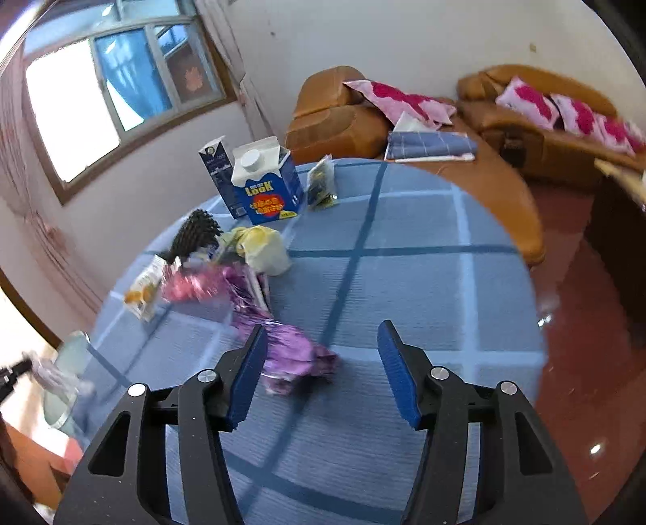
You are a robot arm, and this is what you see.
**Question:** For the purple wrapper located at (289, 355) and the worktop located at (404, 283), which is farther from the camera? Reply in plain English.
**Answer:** The worktop is farther.

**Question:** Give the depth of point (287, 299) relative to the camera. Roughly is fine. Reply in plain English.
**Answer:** 23 centimetres or so.

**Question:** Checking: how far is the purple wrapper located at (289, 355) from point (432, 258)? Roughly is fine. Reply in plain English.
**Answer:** Close to 15 centimetres.

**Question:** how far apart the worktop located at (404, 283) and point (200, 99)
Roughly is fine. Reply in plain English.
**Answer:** I get 234 centimetres.

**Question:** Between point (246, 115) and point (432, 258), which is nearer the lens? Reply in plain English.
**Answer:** Looks like point (432, 258).

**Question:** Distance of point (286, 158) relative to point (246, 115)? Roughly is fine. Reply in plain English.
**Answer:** Estimated: 235 centimetres.

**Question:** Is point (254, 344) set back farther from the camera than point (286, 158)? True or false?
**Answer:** false

